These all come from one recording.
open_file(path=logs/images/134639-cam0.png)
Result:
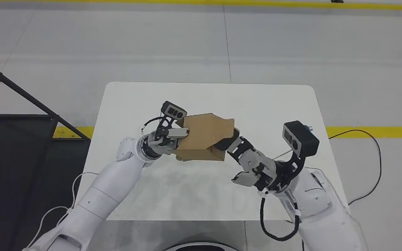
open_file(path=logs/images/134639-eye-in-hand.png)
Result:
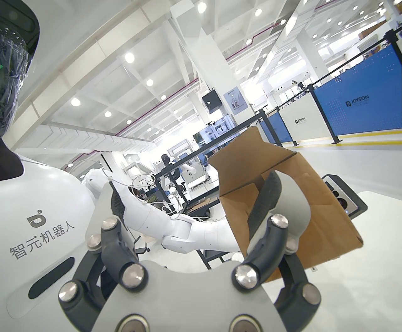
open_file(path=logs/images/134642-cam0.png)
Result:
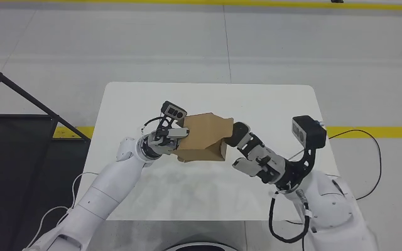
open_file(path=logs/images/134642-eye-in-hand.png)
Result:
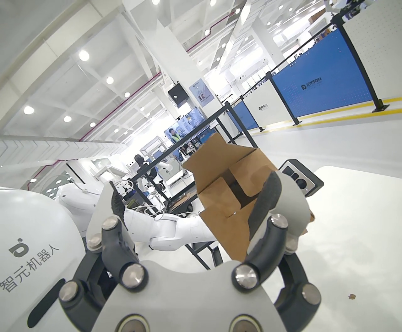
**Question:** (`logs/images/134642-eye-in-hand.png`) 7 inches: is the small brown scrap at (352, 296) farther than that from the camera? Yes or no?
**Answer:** Yes

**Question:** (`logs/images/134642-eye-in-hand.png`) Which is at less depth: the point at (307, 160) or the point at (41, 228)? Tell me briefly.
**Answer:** The point at (41, 228), it seems.

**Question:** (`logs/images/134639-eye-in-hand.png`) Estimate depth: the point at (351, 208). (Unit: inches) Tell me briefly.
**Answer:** 7.9 inches or so.

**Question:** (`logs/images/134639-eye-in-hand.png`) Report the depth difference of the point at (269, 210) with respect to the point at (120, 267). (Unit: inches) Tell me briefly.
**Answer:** Around 0.8 inches deeper.

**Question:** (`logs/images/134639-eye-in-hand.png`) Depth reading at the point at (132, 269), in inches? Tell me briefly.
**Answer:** Roughly 2.2 inches.

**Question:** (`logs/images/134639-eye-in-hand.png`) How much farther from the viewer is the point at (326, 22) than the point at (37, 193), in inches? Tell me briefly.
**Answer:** Roughly 141.8 inches farther from the camera.

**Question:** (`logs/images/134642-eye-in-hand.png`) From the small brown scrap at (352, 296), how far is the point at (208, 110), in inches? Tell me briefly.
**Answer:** Close to 167.5 inches.

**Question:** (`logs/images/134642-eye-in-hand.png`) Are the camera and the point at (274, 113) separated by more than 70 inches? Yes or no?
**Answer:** Yes

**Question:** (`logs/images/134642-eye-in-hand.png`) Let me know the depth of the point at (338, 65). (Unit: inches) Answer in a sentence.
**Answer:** The camera is 68.1 inches from the point at (338, 65).

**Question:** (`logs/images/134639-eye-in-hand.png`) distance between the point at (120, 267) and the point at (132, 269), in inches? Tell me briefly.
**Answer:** Straight line: 0.4 inches.

